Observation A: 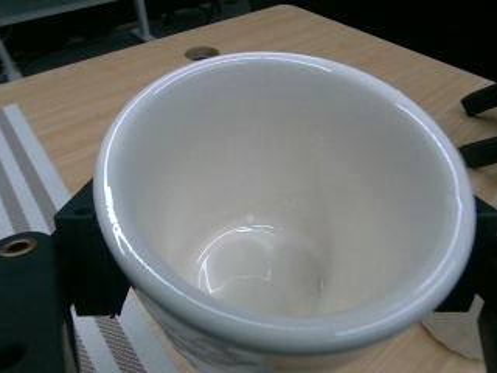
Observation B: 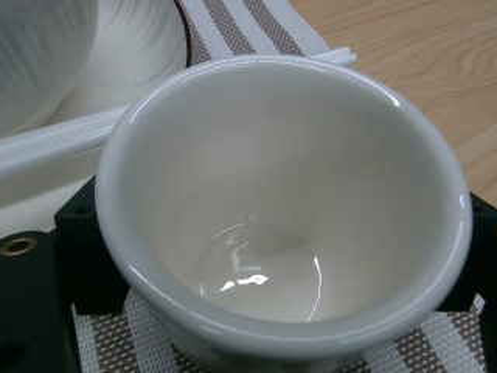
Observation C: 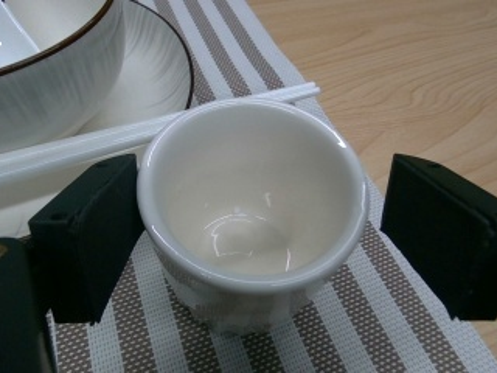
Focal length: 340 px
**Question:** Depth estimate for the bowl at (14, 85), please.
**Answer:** 4.2 inches

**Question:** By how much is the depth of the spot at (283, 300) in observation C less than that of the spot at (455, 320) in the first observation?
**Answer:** 4.0 inches

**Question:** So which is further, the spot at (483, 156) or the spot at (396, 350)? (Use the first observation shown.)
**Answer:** The spot at (483, 156)

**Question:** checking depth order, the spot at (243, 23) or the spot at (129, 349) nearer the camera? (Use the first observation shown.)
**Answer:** The spot at (129, 349)

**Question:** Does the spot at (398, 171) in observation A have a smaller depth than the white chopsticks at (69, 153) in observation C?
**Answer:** Yes

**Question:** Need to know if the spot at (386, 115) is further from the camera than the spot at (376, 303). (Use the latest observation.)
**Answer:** Yes

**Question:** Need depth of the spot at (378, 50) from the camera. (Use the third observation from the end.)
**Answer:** 19.5 inches

